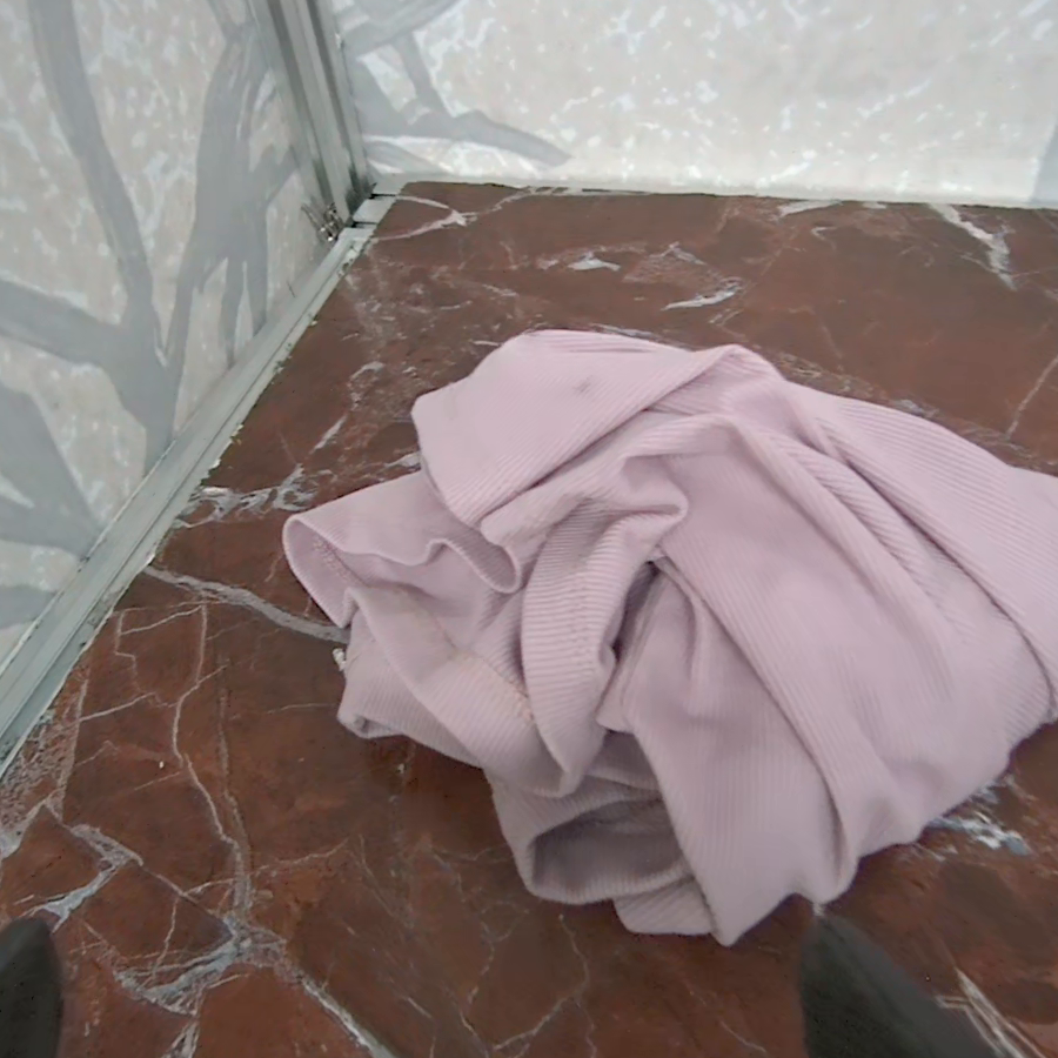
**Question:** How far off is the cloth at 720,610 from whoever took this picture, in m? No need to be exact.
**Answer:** From where the picture was taken, the cloth at 720,610 is about 0.20 m away.

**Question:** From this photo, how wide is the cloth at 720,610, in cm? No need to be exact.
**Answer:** From the image, the width of the cloth at 720,610 is estimated at 13 cm.

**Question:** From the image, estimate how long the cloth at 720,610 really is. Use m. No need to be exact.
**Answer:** The estimate for the length of the cloth at 720,610 is 0.22 m.

